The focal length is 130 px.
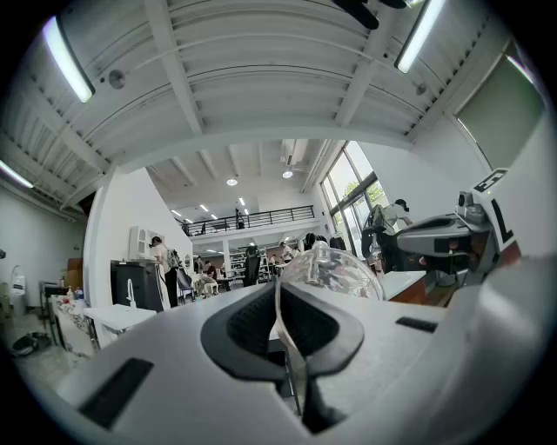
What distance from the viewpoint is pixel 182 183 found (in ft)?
21.047

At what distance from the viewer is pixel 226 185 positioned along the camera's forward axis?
24.540ft

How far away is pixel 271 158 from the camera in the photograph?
22.143ft

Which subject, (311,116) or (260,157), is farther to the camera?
(260,157)

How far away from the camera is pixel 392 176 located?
8.589 ft

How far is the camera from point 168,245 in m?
3.214

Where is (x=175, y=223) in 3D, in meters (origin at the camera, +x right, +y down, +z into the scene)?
(-3.466, 0.116, 3.822)

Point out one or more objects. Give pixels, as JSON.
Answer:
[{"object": "jug", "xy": [334, 273]}]

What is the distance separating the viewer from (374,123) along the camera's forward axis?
64.53 inches

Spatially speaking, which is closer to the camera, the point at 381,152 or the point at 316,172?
the point at 381,152

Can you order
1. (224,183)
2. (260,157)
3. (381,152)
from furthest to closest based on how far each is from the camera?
(224,183) → (260,157) → (381,152)

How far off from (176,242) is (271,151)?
5858 millimetres

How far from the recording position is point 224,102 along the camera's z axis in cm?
116.6

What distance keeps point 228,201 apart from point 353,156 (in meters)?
6.690

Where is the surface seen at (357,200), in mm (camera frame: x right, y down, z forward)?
(3192, -803, 4708)

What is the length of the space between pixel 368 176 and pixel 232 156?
592.2 centimetres

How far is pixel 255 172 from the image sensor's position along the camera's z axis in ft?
25.058

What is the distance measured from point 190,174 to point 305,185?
260.82 inches
